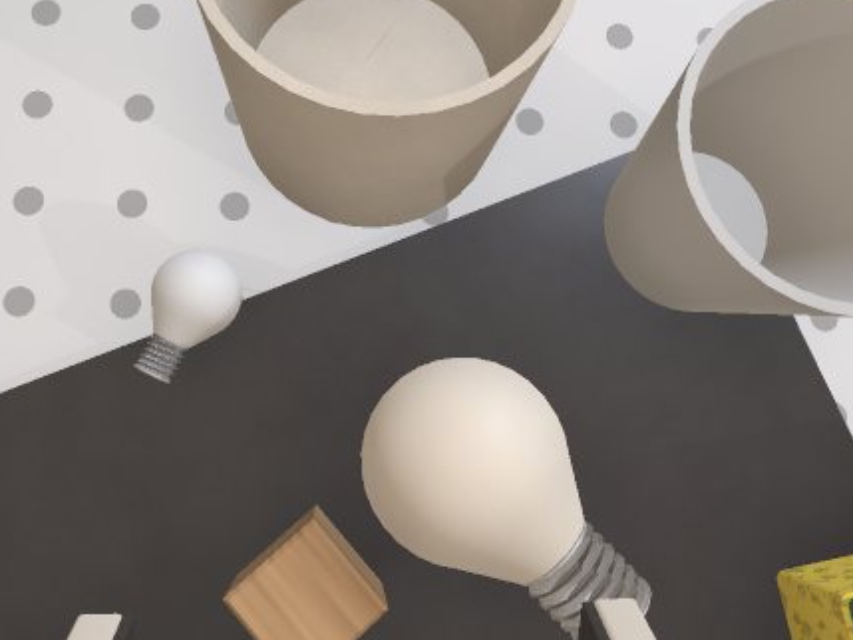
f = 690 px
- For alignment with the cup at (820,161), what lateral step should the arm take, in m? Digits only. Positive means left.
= -0.143
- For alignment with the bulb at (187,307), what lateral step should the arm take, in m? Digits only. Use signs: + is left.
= +0.048
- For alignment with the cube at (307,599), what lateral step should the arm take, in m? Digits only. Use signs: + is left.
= +0.014
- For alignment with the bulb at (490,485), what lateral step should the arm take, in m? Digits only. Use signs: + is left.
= -0.031
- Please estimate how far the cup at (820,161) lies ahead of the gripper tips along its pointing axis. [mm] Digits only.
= 118
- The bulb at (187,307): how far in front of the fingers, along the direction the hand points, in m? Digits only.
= 0.098
